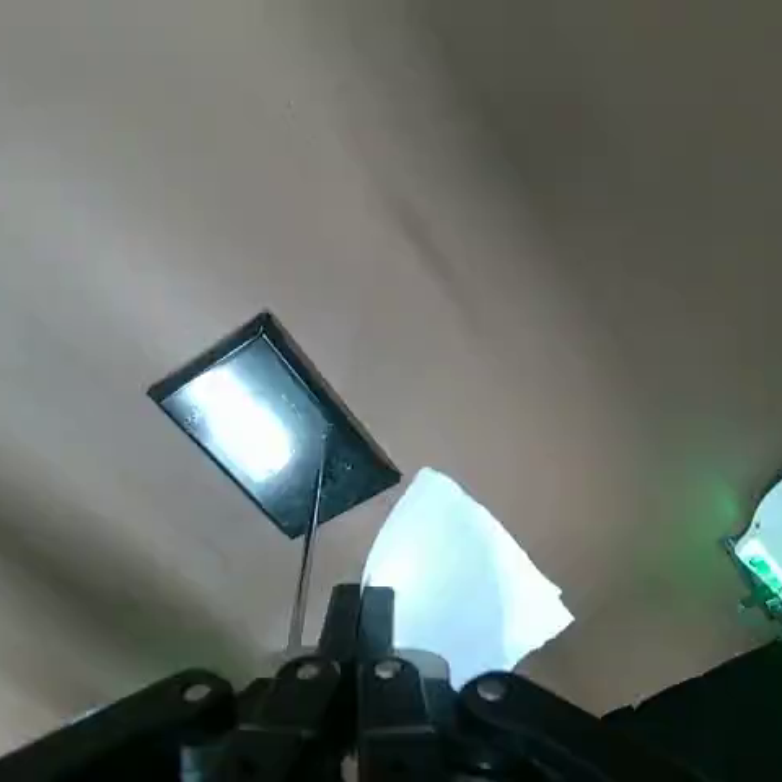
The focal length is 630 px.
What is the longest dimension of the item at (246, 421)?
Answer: 0.203 metres.
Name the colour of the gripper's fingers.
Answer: The gripper's fingers are black.
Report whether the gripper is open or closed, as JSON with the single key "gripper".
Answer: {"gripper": "closed"}
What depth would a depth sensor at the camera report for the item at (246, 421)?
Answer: 0.565 metres.
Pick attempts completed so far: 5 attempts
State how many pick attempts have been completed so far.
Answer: 5 attempts have been completed so far.
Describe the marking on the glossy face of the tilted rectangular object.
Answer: It has a bright, glaring patch of reflected light on it.
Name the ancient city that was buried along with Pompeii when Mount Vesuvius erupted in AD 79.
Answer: Herculaneum
